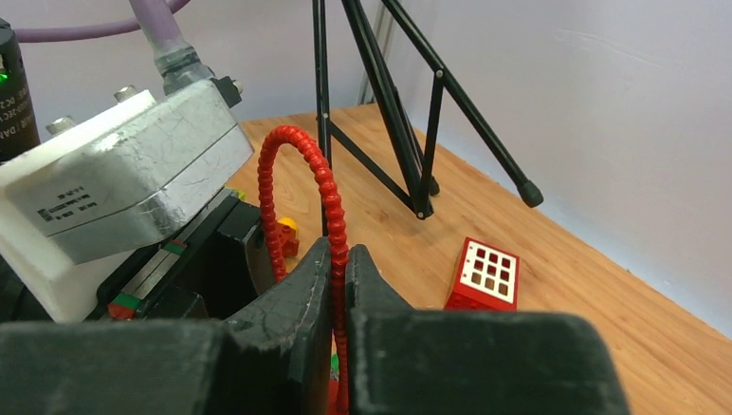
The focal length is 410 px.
Query: Depth of pixel (83, 221) from the viewer? I need it in metres. Reply in plain English.
Result: Relative to the camera, pixel (83, 221) sits at a depth of 0.087 m.
Query: Depth of pixel (80, 120) from the viewer? I need it in metres. Reply in plain English.
Result: Relative to the camera, pixel (80, 120) sits at a depth of 0.543 m.
Query: Depth of pixel (694, 84) from the viewer? I need it in metres. Reply in plain English.
Result: Relative to the camera, pixel (694, 84) sits at a depth of 0.467 m.
Query: Depth of pixel (418, 254) from the viewer? I need it in metres. Reply in plain English.
Result: Relative to the camera, pixel (418, 254) sits at a depth of 0.479 m.
Query: Depth of pixel (379, 255) from the viewer? I need it in metres. Reply in plain English.
Result: Relative to the camera, pixel (379, 255) sits at a depth of 0.462 m.
Query: Depth of pixel (510, 81) from the viewer? I need it in metres. Reply in plain English.
Result: Relative to the camera, pixel (510, 81) sits at a depth of 0.631 m.
Query: What's the depth of pixel (688, 124) in this frame? I need it in metres. Reply in plain English.
Result: The depth at pixel (688, 124) is 0.479 m.
Query: how far is it pixel (694, 84) to pixel (418, 254)
I need it in metres. Reply in plain English.
Result: The segment joining pixel (694, 84) and pixel (418, 254) has a length of 0.371 m.
